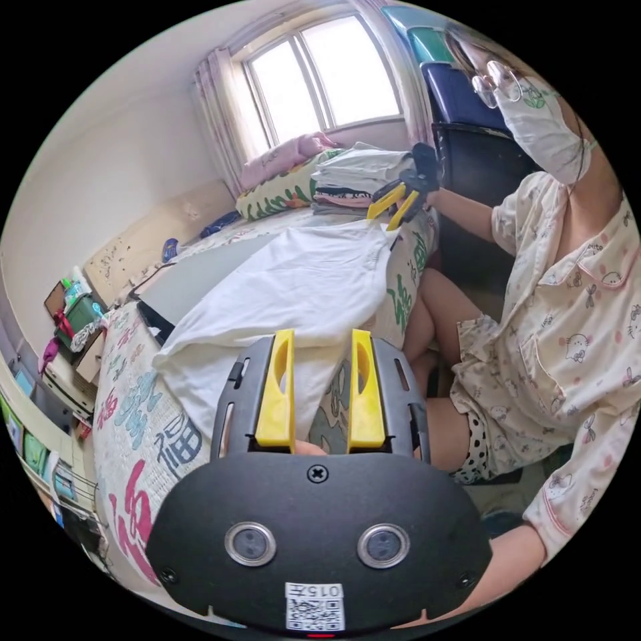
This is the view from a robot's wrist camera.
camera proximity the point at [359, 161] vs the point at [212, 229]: the point at [359, 161]
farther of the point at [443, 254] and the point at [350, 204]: the point at [443, 254]
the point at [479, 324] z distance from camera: 57 centimeters
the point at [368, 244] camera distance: 43 centimeters
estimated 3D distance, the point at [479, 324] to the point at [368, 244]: 53 centimeters
